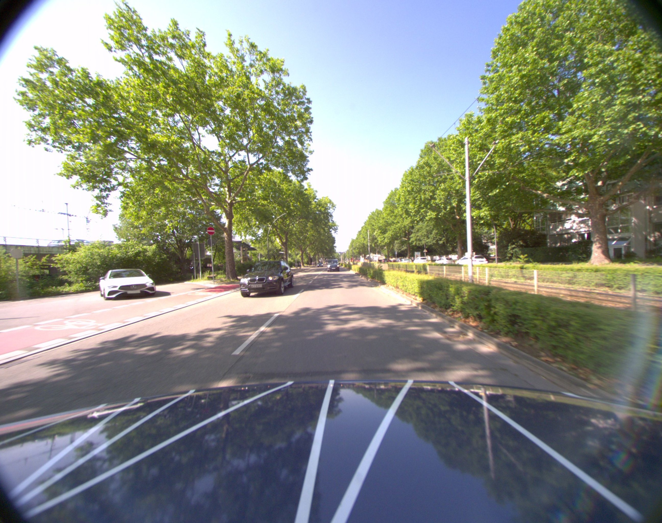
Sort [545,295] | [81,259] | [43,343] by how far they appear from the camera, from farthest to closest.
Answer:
[81,259] → [545,295] → [43,343]

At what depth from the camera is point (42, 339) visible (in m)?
5.70

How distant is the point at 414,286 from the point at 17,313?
15.1m

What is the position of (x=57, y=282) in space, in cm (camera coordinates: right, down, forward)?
(-2149, 147, 1817)

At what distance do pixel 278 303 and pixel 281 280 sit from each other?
6.72 feet

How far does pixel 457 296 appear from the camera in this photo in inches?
209

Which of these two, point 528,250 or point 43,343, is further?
point 528,250

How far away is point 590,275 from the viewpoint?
9.06 metres

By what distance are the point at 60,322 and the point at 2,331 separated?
3.36 ft

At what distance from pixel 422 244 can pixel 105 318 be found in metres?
64.5

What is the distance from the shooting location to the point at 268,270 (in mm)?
13952

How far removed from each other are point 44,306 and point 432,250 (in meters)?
75.6

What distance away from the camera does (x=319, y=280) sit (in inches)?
768

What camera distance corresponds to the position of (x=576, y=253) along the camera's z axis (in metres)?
24.2

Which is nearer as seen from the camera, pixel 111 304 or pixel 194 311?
pixel 194 311

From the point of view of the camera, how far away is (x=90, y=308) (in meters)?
9.43

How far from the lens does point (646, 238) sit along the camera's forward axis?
24451 millimetres

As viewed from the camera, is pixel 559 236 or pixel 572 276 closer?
pixel 572 276

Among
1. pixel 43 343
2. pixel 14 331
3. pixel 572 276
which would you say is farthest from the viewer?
pixel 572 276

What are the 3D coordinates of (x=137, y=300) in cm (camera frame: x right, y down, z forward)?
(-934, 175, 1116)

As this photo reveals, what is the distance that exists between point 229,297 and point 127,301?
14.4ft

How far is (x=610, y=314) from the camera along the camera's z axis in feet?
19.3

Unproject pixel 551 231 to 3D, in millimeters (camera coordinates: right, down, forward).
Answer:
(33213, -4891, 35247)
